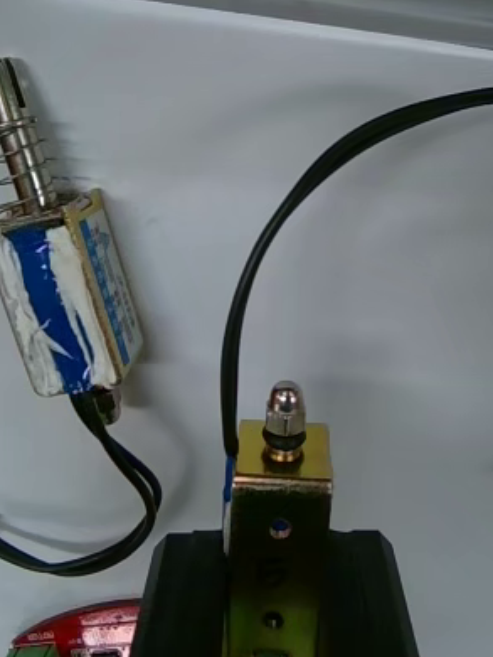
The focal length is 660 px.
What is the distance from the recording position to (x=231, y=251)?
11.2 centimetres

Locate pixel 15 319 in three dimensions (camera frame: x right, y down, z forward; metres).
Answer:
(-0.036, -0.002, 0.105)

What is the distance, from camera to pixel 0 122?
9.9cm

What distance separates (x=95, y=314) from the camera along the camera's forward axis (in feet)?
0.344

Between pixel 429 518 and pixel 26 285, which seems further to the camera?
pixel 429 518

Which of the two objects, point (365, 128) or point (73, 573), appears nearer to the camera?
point (365, 128)

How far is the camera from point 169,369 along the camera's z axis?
0.123 metres

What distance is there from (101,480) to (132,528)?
13mm

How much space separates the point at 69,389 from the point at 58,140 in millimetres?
40

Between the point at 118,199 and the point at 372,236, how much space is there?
0.043m

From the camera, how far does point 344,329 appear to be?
4.64 inches

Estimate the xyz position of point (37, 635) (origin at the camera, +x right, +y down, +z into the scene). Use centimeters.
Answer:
(-4.5, 6.5, 15.3)

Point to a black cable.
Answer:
[325,165]

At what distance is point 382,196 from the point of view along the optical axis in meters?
0.107

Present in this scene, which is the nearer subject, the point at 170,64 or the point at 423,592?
the point at 170,64

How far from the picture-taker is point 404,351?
0.119 metres

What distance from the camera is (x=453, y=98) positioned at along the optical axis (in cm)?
9.8

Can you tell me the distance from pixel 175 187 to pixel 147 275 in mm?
17
